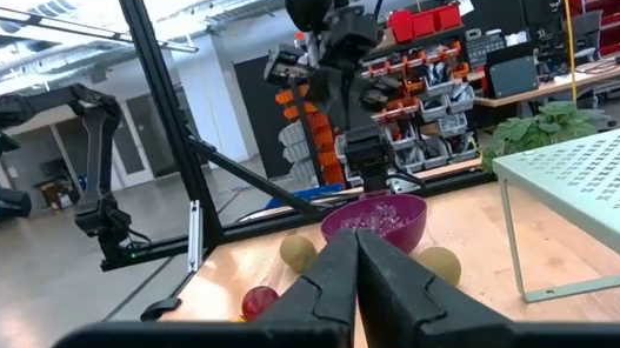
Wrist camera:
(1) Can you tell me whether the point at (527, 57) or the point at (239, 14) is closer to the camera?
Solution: The point at (527, 57)
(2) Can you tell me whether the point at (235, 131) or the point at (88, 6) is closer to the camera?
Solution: The point at (88, 6)
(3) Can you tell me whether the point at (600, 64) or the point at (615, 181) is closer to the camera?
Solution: The point at (615, 181)
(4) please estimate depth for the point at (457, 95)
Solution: 226 cm
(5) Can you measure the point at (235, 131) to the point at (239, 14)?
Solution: 146 cm
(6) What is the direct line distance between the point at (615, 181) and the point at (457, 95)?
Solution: 219 cm
